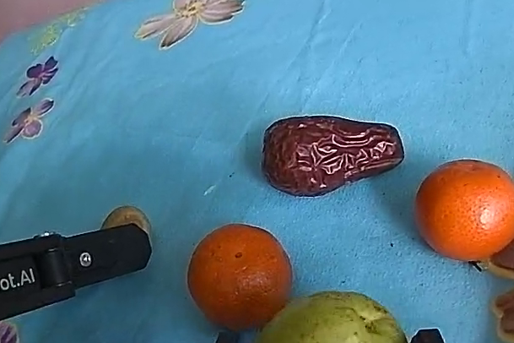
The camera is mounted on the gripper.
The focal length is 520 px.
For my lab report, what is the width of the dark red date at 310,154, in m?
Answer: About 0.029 metres, judging by the image.
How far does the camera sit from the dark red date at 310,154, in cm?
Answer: It's about 19.4 centimetres away.
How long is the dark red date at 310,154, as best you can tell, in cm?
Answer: 5.5 centimetres, roughly.
